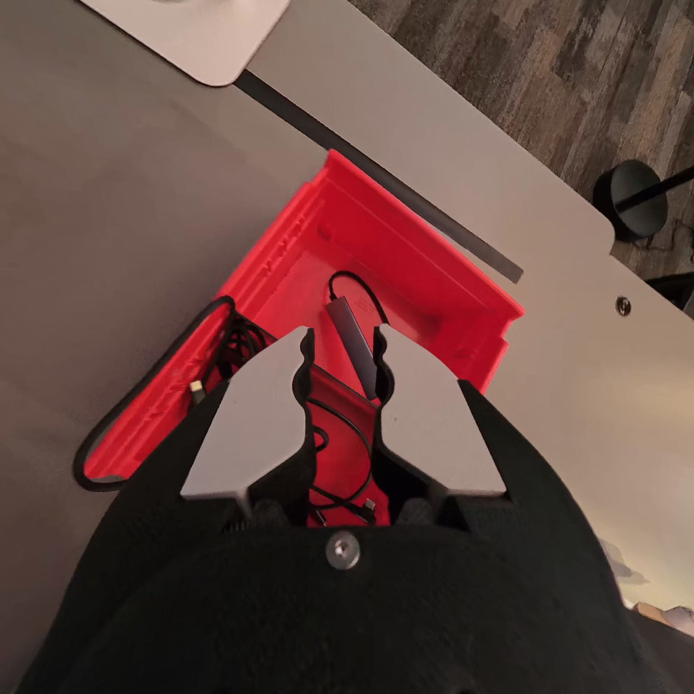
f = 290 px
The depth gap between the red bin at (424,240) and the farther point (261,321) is 5 cm.
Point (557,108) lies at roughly 138 cm from the camera.
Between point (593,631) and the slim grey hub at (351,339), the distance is 24 cm.
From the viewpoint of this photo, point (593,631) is 4 cm away.
